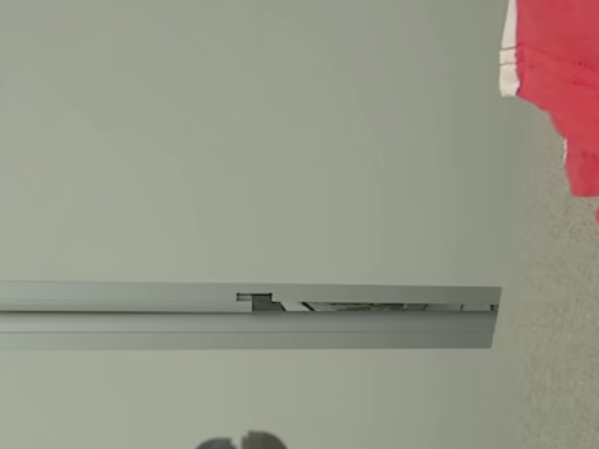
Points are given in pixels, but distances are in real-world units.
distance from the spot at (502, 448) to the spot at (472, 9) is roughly 17.7 in
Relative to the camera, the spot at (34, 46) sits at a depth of 26.5 in.
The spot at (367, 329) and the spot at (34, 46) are 15.8 in apart.
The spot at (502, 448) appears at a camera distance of 14.0 in.
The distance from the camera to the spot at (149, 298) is 28.6 in.
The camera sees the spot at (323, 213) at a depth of 28.5 in.
